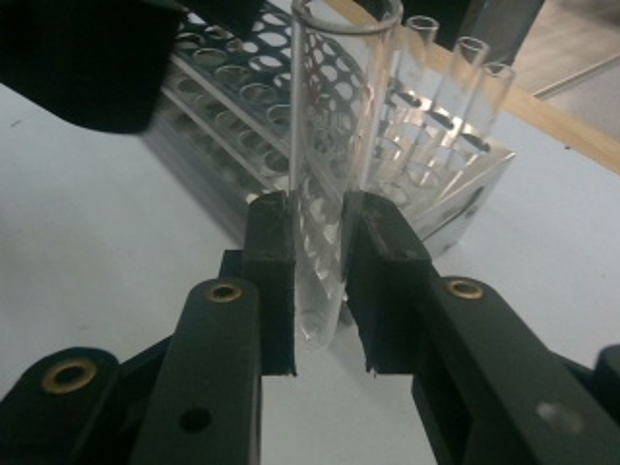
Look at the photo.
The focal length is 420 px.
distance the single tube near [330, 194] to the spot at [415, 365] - 1.5 inches.
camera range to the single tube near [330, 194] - 3.1 inches.
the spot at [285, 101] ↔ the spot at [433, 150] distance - 3.1 inches.
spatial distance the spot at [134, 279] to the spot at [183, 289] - 1.1 inches.
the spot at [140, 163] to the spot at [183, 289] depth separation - 2.3 inches.
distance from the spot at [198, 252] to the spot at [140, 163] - 3.4 inches.
